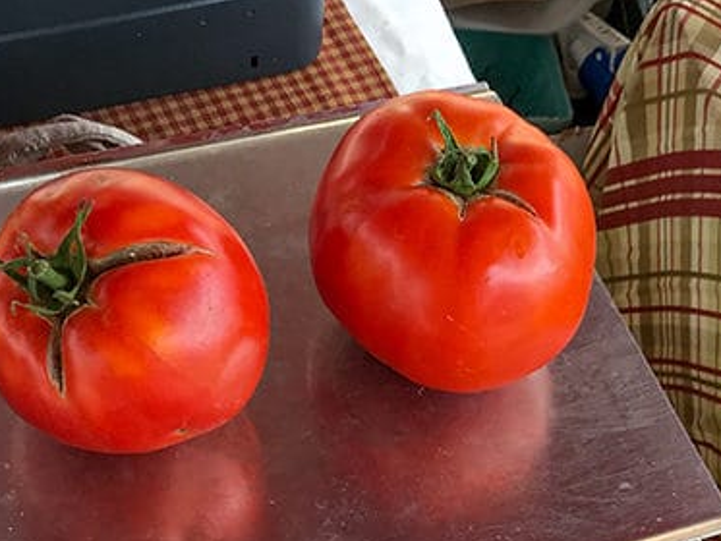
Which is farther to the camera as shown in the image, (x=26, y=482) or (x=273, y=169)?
(x=273, y=169)

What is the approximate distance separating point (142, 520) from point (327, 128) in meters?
0.30

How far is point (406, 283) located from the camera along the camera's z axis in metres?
0.62

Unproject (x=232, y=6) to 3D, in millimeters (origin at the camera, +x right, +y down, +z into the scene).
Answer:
(-93, -192, 1024)

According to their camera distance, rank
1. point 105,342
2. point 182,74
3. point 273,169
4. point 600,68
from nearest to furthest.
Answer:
point 105,342 < point 273,169 < point 182,74 < point 600,68

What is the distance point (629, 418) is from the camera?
0.70m

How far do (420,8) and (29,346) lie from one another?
2.50 ft

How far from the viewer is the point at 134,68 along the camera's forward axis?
3.39 ft

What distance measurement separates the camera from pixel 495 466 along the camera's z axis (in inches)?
26.4

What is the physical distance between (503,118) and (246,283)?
148 millimetres

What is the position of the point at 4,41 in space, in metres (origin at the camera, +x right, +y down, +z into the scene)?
(-0.24, -0.16, 0.96)

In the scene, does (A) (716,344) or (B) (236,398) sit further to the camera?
(A) (716,344)

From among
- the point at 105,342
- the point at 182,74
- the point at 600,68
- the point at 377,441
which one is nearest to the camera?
the point at 105,342

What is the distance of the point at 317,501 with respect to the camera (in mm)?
656

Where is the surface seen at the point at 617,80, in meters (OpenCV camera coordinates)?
(0.25, -0.18, 1.32)

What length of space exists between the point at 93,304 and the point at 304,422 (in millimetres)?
151

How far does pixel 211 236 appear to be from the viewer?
62 centimetres

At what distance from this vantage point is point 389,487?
0.66m

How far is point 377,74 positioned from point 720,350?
14.2 inches

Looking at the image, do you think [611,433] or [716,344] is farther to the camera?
[716,344]

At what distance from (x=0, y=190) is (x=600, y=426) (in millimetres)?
367

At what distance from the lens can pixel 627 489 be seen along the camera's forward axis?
67 cm

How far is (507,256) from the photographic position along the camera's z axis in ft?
2.00
